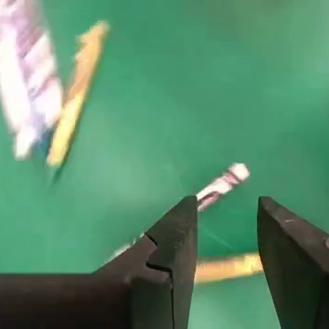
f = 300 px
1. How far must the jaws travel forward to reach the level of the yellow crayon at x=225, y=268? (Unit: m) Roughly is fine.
approximately 0.03 m
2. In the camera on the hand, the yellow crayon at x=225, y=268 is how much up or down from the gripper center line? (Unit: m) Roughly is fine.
down 0.05 m
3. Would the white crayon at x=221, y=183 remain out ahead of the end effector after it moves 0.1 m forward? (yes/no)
no
